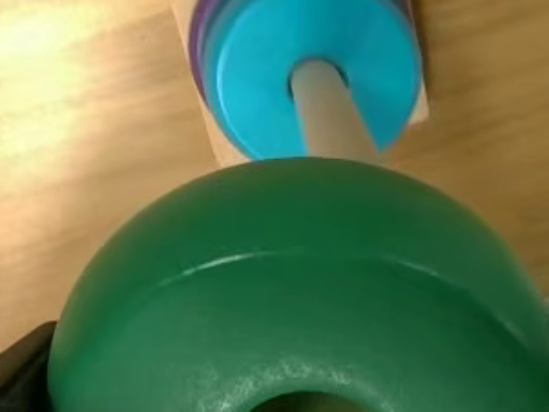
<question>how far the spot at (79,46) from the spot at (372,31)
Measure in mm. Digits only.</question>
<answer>122</answer>
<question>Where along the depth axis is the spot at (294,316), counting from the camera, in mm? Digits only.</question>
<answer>71</answer>
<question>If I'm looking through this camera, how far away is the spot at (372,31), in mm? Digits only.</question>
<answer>210</answer>
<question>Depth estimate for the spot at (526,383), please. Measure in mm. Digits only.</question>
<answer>74</answer>
